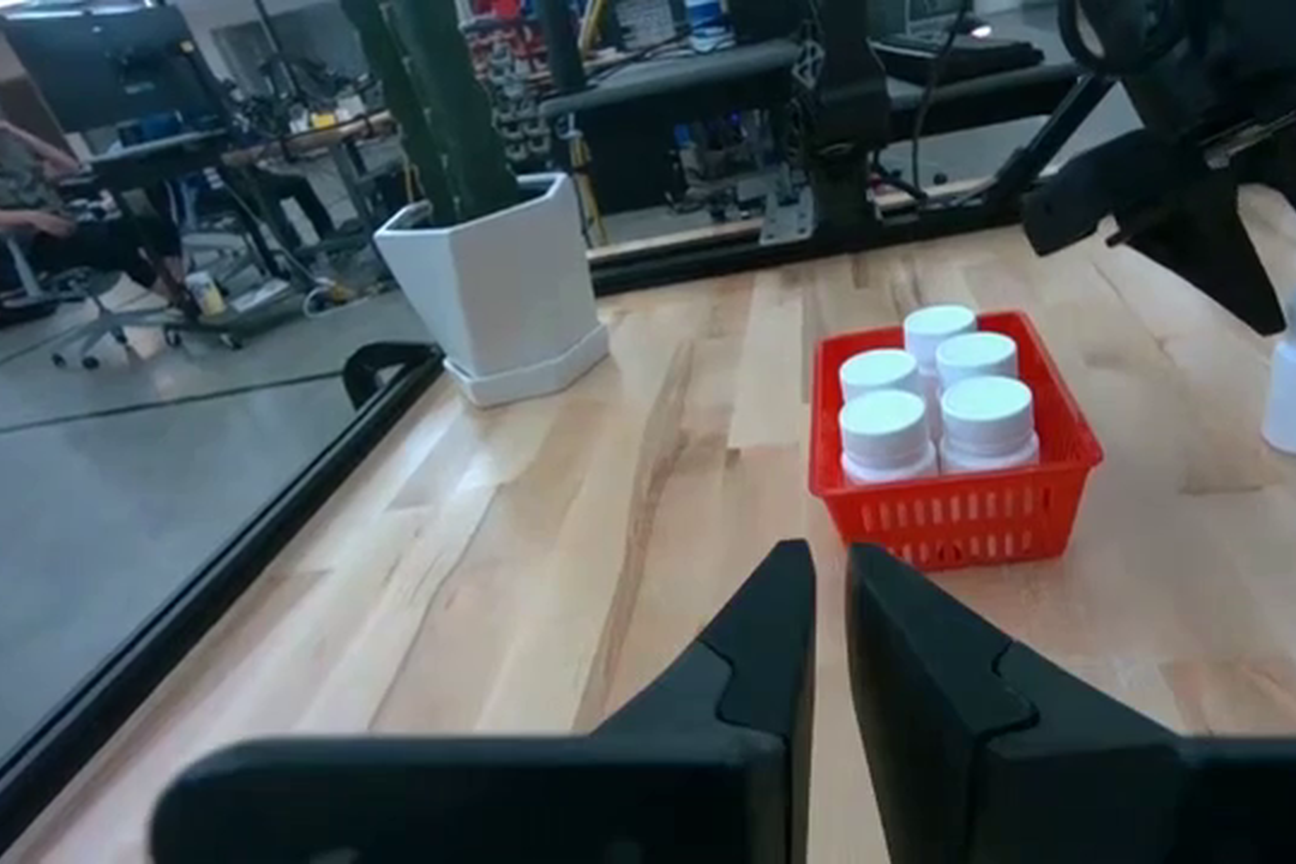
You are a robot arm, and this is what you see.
Measure the width of the bottle near (886, 445) from the image. Somewhere near 3.3 centimeters.
Give me the range from the camera to the bottle near (886, 445). I'd say 30.2 centimeters.
